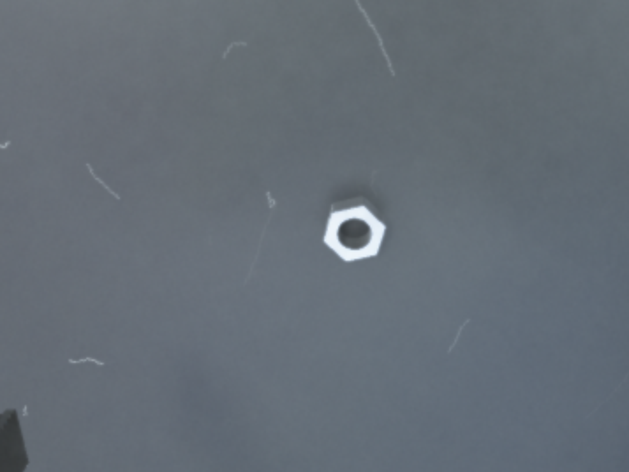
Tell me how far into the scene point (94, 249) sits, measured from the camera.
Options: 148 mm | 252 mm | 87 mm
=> 148 mm
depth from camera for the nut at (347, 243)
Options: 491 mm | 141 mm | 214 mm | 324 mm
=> 141 mm
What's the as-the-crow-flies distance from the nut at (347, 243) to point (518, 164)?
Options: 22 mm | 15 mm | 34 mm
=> 34 mm
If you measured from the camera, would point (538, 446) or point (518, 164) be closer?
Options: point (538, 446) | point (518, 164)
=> point (518, 164)
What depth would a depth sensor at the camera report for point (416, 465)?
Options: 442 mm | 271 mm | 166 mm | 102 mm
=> 166 mm
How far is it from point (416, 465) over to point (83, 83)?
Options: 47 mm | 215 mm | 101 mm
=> 101 mm
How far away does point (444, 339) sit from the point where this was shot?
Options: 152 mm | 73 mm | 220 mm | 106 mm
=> 152 mm
